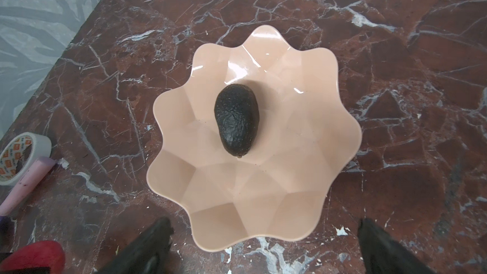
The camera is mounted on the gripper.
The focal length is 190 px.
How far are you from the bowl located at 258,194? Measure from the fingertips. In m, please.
0.140 metres
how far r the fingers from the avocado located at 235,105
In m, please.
0.160 metres
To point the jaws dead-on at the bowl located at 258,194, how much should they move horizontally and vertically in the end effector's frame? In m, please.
left by 0.003 metres, then down by 0.093 metres
